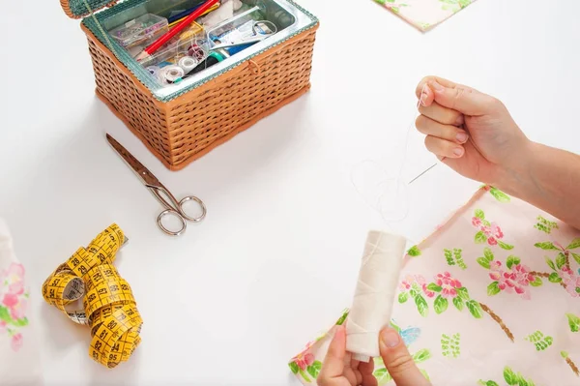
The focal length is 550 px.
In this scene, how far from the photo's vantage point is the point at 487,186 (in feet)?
2.73

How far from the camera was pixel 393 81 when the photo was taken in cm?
99

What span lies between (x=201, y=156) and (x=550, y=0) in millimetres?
859

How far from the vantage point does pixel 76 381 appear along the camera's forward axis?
615 mm

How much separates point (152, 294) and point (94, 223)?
5.3 inches

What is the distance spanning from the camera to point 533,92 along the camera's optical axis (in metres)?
1.00

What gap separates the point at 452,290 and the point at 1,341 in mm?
537

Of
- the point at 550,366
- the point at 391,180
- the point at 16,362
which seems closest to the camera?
the point at 16,362

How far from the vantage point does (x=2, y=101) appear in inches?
33.8

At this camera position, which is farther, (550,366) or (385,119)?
(385,119)

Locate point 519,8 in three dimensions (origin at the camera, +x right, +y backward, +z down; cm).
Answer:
(49, -116, -39)

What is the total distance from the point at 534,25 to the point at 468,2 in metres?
0.14

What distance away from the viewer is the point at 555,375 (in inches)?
26.7

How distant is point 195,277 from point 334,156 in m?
0.29

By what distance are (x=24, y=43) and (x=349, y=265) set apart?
0.67 m

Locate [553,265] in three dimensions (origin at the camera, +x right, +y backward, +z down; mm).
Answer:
(366, -762, 101)

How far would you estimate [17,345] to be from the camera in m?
0.54

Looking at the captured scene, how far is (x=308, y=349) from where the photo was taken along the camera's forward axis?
2.17 ft

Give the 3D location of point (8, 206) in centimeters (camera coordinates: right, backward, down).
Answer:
(-38, -74, 2)

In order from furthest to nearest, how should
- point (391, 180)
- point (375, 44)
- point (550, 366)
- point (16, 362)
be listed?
point (375, 44) → point (391, 180) → point (550, 366) → point (16, 362)

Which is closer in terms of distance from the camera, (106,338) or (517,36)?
(106,338)

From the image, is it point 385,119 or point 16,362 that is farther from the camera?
point 385,119

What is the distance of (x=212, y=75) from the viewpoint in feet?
2.43
